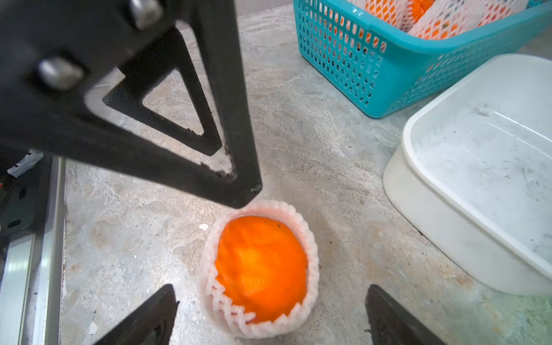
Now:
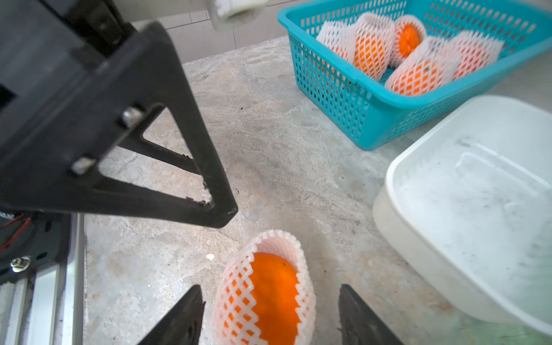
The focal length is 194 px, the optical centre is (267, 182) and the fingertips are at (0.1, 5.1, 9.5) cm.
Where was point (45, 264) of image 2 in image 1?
[18, 233]
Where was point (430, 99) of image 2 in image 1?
[459, 43]
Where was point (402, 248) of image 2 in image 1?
[418, 216]
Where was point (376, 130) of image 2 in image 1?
[389, 91]
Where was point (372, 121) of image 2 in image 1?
[385, 79]
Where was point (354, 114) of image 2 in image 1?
[364, 75]
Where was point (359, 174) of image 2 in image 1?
[367, 143]
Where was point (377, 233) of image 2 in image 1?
[388, 203]
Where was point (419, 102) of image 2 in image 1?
[446, 45]
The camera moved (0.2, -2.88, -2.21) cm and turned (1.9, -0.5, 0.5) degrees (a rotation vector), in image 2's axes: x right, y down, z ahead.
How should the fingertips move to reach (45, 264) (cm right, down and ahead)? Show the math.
In image 1: (18, 233)
Lens distortion: small
Corrected for the turn = (18, 233) rotated by (-1.9, 0.5, -0.5) degrees = (21, 242)
Parallax in x = 21 − 45 = -24 px
Pixels from centre = 21 − 267 = -246 px
Depth = (focal length × move right − pixels from centre × move ahead) / parallax = (194 × 0.2 − (-246) × (-2.21)) / (-24) = (38.8 − 543.66) / (-24) = -504.86 / (-24) = 21.0 cm
Right of the camera ≈ -24.2 cm
Down from the camera ≈ 8.2 cm
Offset = (right, down, depth) − fingertips = (-24.2, 8.2, 21.0) − (0.1, 5.1, 9.5) = (-24.3, 3.1, 11.5) cm
Between the fingers? no
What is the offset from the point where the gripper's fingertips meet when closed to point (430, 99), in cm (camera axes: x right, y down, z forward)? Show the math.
In image 1: (459, 43)
Lens distortion: small
Corrected for the turn = (459, 43) rotated by (-1.9, 0.5, -0.5) degrees = (457, 50)
Parallax in y = 50 − 99 = -49 px
Pixels from centre = 50 − 182 = -132 px
Depth = (focal length × move down − pixels from centre × move ahead) / parallax = (194 × (-2.88) − (-132) × (-2.21)) / (-49) = (-558.72 − 291.72) / (-49) = -850.44 / (-49) = 17.4 cm
Right of the camera ≈ 14.7 cm
Down from the camera ≈ -7.0 cm
Offset = (right, down, depth) − fingertips = (14.7, -7.0, 17.4) − (0.1, 5.1, 9.5) = (14.6, -12.1, 7.9) cm
Between the fingers? no
